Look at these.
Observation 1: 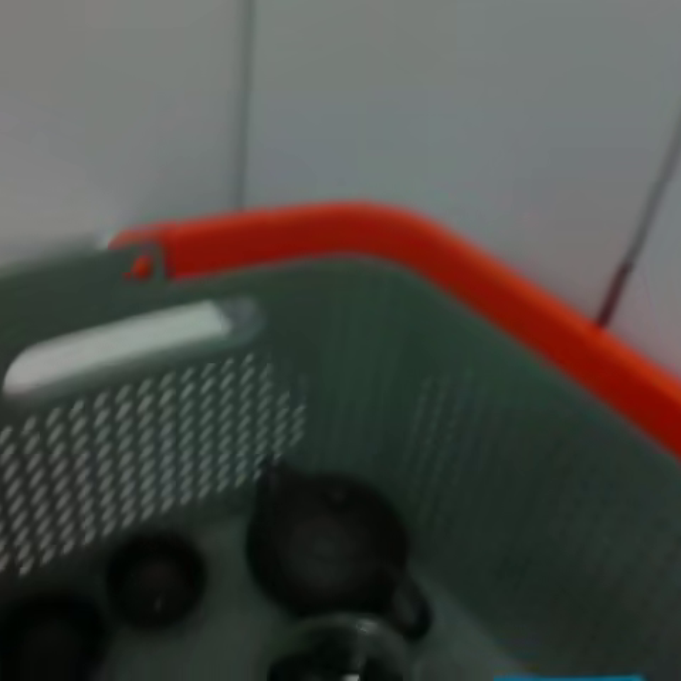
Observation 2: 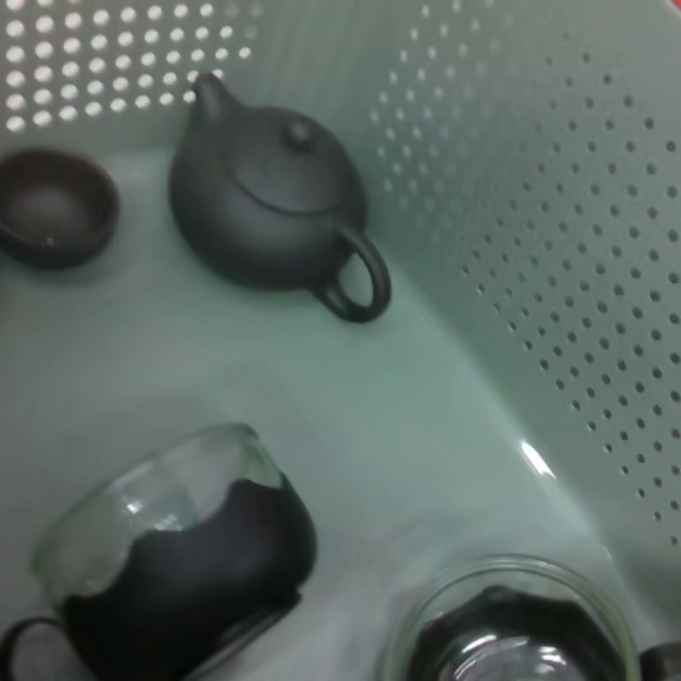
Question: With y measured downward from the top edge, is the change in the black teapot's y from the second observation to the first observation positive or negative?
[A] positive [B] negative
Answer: [A] positive

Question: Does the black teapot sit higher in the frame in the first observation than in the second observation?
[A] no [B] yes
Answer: [A] no

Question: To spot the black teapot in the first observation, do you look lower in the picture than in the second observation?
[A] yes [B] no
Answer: [A] yes

